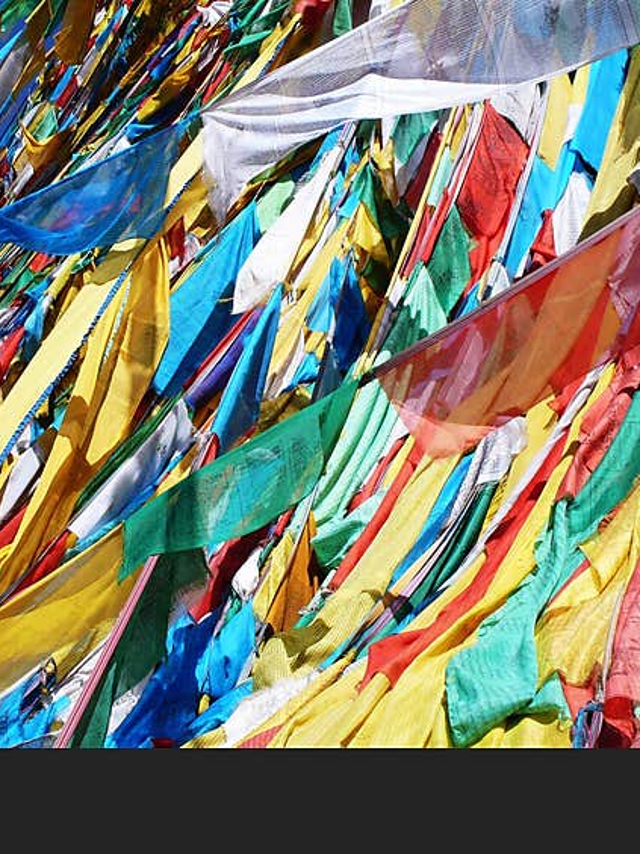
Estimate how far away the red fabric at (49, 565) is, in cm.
355.7
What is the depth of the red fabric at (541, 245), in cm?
514.8
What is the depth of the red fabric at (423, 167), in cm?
567.6
